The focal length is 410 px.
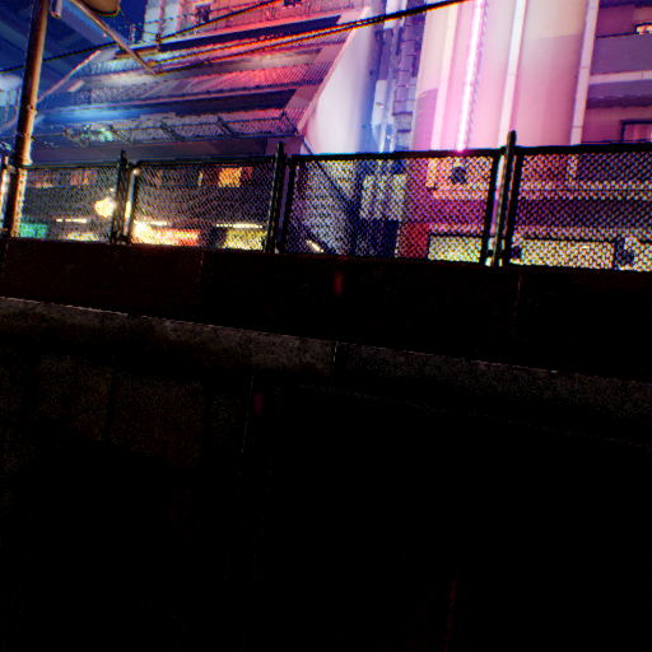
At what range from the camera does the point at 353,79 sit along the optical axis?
19536 mm

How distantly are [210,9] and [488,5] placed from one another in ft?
63.1

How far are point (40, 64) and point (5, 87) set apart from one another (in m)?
61.3

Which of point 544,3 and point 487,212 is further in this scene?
point 544,3

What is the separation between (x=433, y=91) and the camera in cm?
1422

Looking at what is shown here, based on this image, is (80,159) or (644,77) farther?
(80,159)

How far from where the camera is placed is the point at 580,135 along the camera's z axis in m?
12.5

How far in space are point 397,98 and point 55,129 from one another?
16.6m

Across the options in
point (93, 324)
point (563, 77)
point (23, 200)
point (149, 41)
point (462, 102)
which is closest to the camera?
point (93, 324)

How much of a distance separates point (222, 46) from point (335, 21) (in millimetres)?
6133

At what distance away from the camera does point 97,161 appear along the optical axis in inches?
754

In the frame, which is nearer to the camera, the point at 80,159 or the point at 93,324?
the point at 93,324

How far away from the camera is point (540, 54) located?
13.3 metres

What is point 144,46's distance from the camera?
2514cm

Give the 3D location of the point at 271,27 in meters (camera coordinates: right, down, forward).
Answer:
(-3.02, -16.15, 22.35)

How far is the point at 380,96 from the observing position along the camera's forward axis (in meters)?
20.0

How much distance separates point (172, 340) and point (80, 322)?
3.91 ft

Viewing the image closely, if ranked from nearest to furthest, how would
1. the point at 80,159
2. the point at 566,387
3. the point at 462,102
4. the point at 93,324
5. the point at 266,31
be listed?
the point at 566,387 < the point at 93,324 < the point at 462,102 < the point at 80,159 < the point at 266,31

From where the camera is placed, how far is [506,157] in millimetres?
3810

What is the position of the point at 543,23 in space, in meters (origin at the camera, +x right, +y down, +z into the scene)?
(6.70, -9.40, 13.33)

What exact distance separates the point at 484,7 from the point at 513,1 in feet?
7.70

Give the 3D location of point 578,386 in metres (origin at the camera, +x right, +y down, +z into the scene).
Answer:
(1.67, 0.41, 2.80)

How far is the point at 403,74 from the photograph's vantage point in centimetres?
1696
